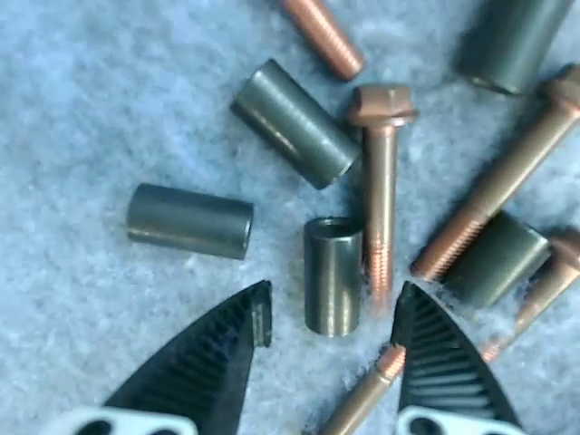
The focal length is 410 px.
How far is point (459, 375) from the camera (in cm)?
8.6
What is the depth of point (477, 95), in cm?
11.8
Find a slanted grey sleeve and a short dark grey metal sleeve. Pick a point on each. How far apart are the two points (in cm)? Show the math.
Slanted grey sleeve: pixel (295, 121), depth ≈ 10.6 cm
Short dark grey metal sleeve: pixel (333, 275), depth ≈ 12.1 cm
Offset in the image plane ≈ 4.3 cm
Depth offset = 12.1 - 10.6 = 1.5 cm
Total distance = √(offset in the image plane² + depth offset²) = √(4.3² + 1.5²) = 4.6 cm
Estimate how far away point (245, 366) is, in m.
0.106
